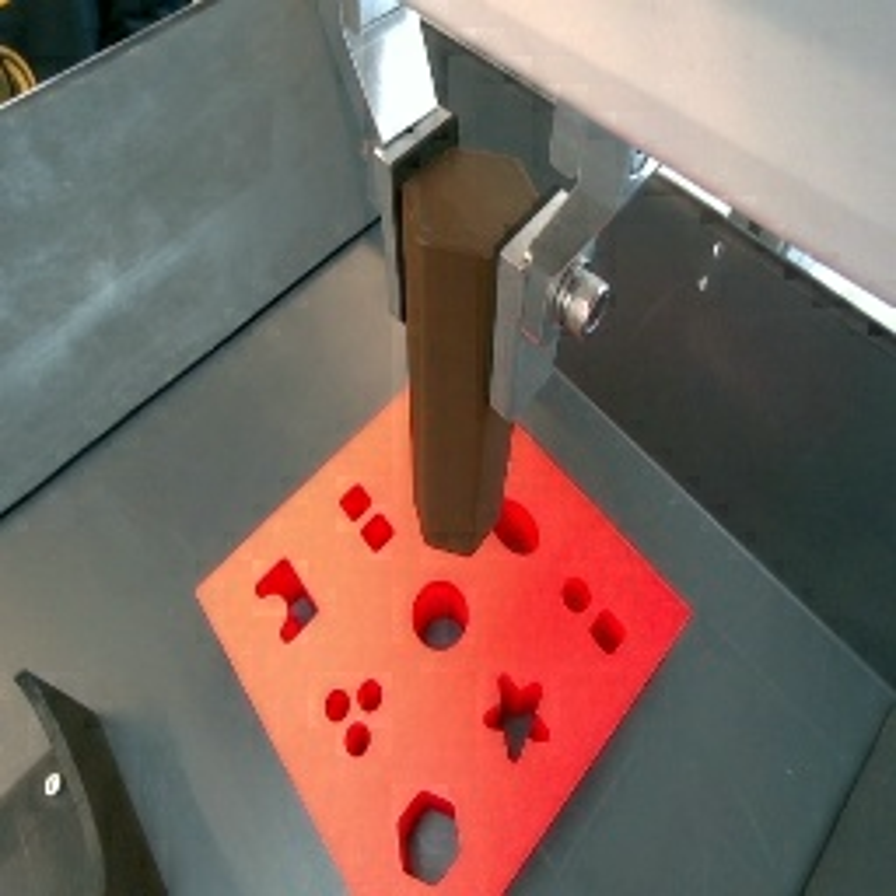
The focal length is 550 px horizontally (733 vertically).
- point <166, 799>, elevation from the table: 0 millimeters.
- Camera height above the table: 382 millimeters.
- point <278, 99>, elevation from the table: 93 millimeters.
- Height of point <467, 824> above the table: 49 millimeters.
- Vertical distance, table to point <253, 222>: 45 millimeters.
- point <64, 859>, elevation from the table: 0 millimeters.
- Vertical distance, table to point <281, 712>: 50 millimeters.
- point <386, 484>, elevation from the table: 49 millimeters.
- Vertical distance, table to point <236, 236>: 44 millimeters.
